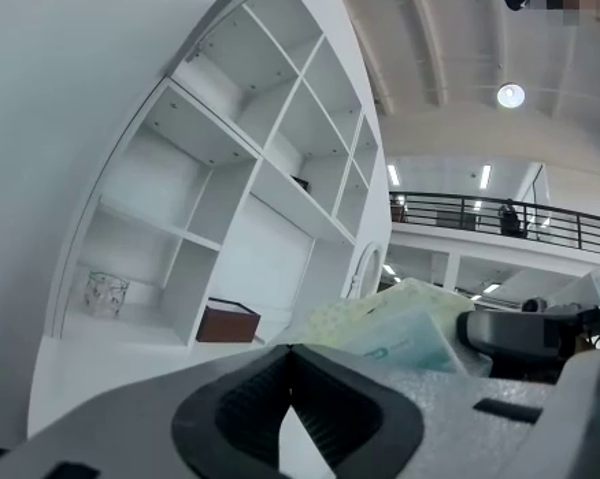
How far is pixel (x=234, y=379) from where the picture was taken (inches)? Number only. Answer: 2.6
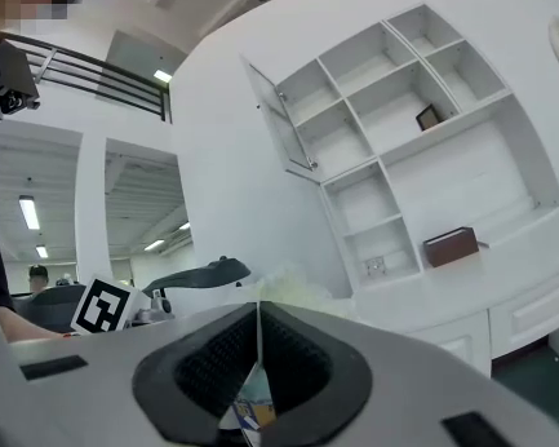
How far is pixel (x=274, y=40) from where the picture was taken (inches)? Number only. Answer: 49.5
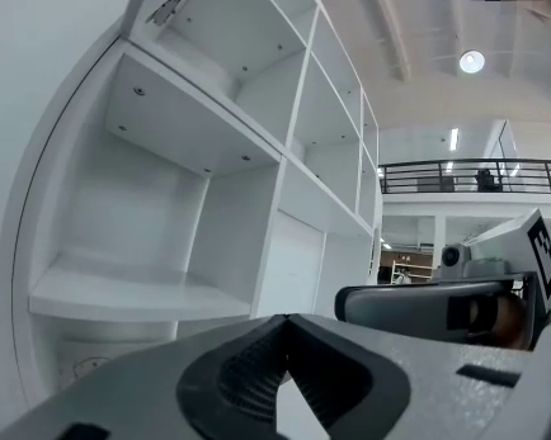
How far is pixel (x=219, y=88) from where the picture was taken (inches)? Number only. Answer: 18.7
